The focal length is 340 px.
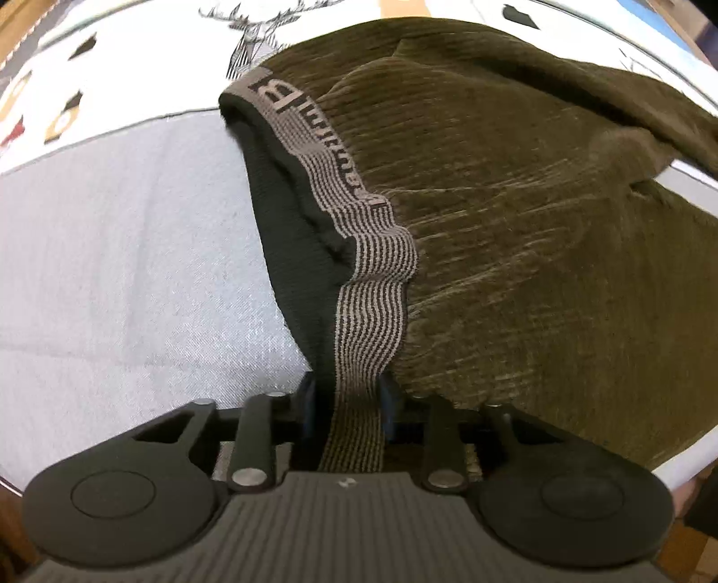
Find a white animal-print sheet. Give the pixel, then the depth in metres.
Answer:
[135, 58], 0.228 metres

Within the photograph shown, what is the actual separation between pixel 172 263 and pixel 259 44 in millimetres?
214

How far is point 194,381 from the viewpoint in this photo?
188 mm

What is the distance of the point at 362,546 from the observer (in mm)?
44

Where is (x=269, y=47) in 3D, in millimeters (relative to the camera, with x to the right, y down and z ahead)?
(-72, -227, 230)

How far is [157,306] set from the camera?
195 millimetres

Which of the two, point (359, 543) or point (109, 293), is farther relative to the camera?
point (109, 293)

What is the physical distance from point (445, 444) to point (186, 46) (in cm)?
37.7

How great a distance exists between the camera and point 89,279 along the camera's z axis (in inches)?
7.67

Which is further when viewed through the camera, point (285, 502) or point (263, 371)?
point (263, 371)

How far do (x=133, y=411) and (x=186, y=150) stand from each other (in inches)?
7.54

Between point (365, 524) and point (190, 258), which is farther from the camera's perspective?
point (190, 258)

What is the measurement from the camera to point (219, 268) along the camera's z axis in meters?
0.20

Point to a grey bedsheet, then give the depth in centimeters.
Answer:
(112, 251), 19.9 centimeters

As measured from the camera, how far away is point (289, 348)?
0.19 meters

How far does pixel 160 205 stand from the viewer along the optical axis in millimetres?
205

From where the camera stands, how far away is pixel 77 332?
18.8cm

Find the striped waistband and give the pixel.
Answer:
[359,278]

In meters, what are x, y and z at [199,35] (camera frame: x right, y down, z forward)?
(-0.152, -0.269, 0.233)

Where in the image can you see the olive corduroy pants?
[516, 202]

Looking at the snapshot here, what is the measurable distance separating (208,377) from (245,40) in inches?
11.60
